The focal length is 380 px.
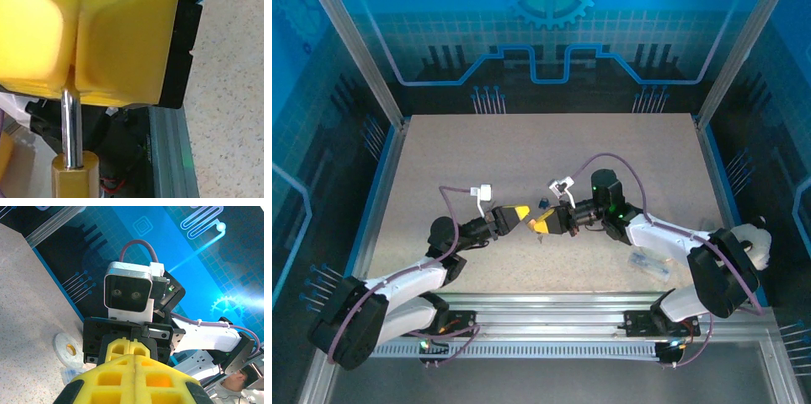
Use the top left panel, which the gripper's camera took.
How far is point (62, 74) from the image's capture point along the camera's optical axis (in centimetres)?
7.3

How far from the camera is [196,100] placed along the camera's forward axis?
46.6 cm

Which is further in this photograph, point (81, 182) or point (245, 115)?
point (245, 115)

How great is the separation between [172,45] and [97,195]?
0.281 ft

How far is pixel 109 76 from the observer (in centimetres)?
8.0

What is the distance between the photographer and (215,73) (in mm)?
471

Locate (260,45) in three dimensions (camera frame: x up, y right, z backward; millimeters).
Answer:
(60, 142, -445)

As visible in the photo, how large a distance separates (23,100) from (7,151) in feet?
1.341

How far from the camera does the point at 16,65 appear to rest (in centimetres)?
7.9

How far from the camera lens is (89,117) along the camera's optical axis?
0.394 meters

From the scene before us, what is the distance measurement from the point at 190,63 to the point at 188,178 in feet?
0.859

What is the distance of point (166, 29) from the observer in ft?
0.302

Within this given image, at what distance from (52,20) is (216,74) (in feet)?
1.363

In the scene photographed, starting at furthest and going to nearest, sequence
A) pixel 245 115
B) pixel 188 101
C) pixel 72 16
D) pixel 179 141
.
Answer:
pixel 188 101 > pixel 179 141 > pixel 245 115 > pixel 72 16

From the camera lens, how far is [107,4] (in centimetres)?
7.4

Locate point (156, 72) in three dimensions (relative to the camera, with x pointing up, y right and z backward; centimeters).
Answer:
(0.7, 0.6, -9.4)

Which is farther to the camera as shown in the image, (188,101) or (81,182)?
(188,101)

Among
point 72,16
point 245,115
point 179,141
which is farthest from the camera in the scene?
point 179,141

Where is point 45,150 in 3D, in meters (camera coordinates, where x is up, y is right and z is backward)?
(-0.096, -0.161, -0.680)

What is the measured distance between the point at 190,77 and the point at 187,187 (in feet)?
0.524

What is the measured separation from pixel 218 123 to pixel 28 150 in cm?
44.8

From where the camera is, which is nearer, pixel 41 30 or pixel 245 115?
pixel 41 30

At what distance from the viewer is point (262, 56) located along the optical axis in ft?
1.417
